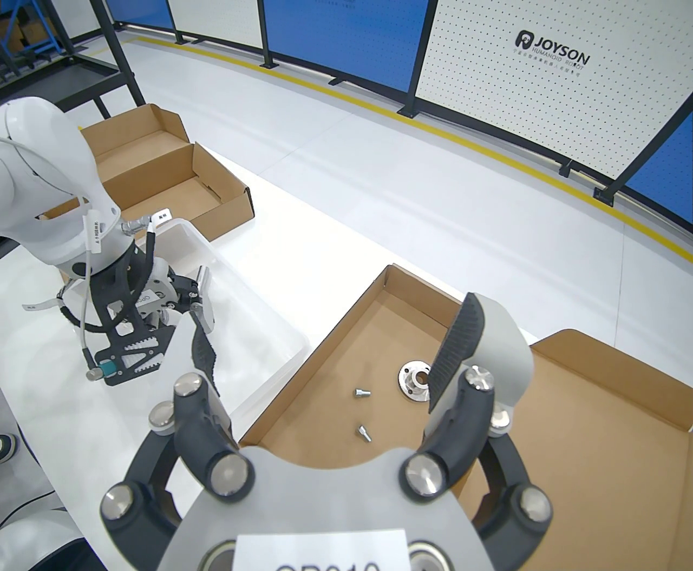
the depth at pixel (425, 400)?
13.4 inches
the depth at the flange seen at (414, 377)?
13.7 inches
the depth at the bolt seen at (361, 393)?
13.4 inches
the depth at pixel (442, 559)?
1.7 inches
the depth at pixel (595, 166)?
49.0 inches
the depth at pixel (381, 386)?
13.8 inches
